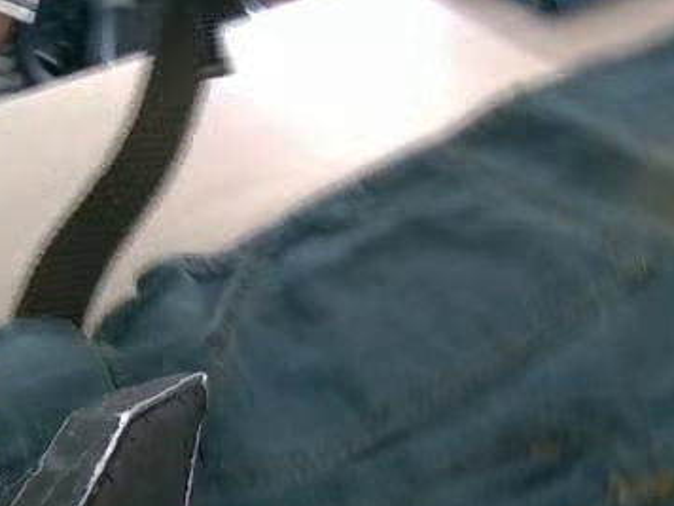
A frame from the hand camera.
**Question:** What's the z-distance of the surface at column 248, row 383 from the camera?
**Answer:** 27 cm

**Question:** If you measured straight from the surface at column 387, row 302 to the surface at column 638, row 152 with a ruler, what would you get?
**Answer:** 15 cm

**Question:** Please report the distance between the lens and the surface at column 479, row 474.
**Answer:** 22 cm

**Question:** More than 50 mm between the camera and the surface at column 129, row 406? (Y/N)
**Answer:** Y

